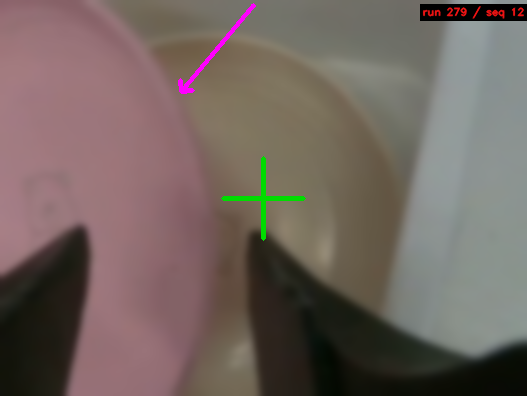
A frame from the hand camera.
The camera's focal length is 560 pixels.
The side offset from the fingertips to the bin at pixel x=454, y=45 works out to 76 mm to the right.
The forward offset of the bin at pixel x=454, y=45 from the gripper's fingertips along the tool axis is 40 mm.
